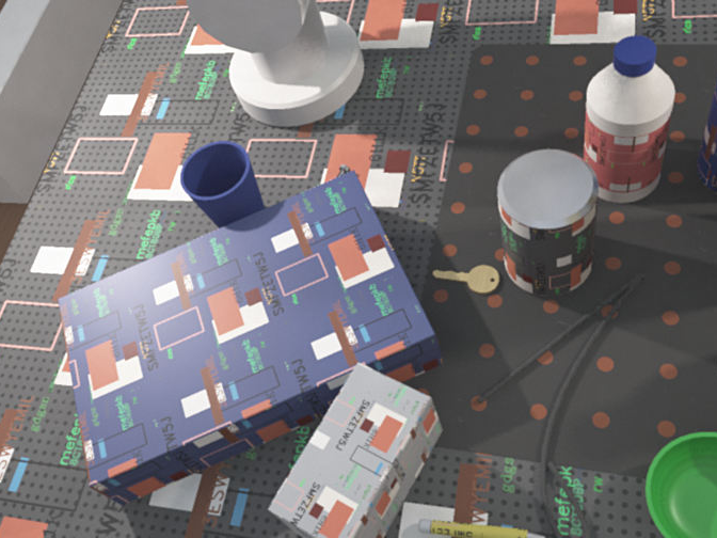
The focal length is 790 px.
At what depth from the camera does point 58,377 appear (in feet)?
2.388

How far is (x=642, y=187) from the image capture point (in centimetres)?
68.0

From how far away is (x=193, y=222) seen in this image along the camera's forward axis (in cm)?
79.0

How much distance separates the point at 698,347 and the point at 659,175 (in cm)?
16.4

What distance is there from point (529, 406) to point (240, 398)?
227 millimetres

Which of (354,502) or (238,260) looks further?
(238,260)

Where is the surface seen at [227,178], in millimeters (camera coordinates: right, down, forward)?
(-126, -87, 756)

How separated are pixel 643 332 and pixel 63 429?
50.3 centimetres

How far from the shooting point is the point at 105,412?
632mm

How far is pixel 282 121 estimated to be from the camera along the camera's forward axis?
2.686ft

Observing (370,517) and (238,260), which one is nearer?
(370,517)

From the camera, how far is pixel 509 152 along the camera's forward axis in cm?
75.1

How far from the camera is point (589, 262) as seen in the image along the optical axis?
0.644 m

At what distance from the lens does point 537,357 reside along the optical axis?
2.082 ft

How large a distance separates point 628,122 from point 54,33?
6.524 feet

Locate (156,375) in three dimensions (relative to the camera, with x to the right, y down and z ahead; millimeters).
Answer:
(-165, 86, 640)
